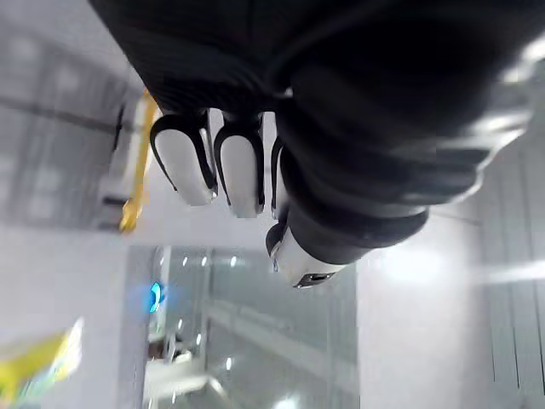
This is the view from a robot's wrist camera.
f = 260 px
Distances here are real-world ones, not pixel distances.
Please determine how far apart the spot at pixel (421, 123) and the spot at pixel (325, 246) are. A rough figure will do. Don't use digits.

Two inches

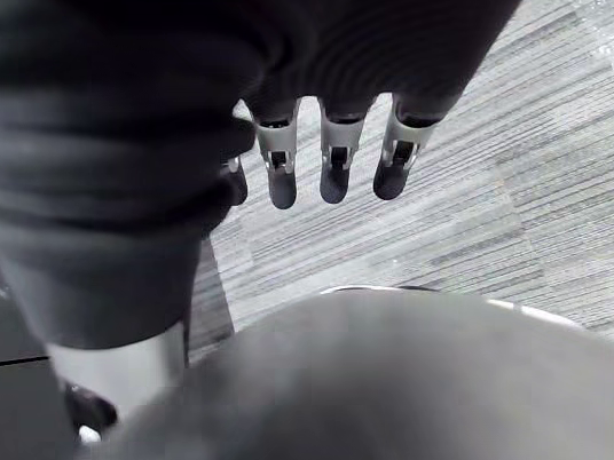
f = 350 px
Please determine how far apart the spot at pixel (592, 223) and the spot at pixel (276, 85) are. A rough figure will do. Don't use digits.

Twenty-one inches

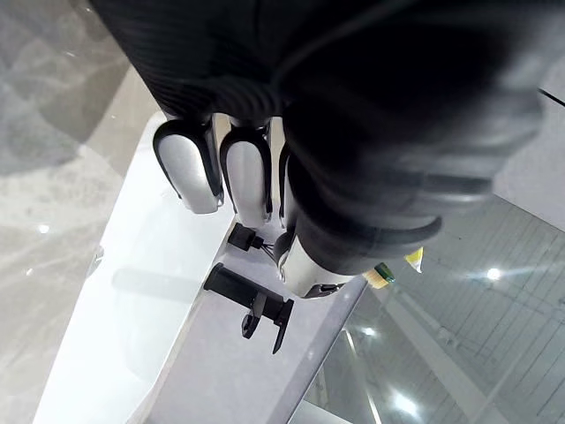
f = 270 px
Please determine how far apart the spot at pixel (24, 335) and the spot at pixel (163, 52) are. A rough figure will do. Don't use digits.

Five inches

